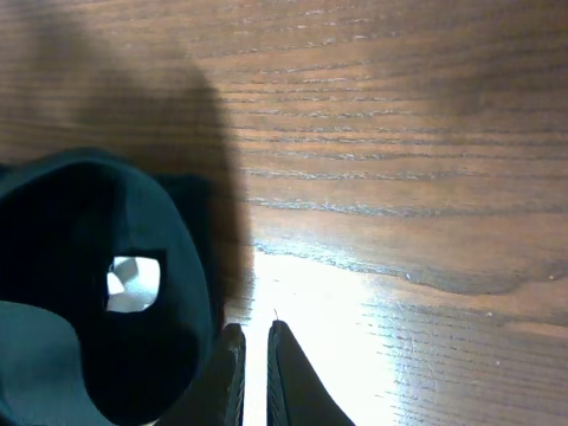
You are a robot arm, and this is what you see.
The surface at (x=221, y=253) and the surface at (x=418, y=91) sit about 135 mm from each other.
The surface at (x=478, y=116) sits 179 mm from the camera.
Between the surface at (x=5, y=121) and the surface at (x=228, y=393), the object deeper in the scene is the surface at (x=5, y=121).
The distance from the camera to the surface at (x=418, y=91) comes out to 185 mm.
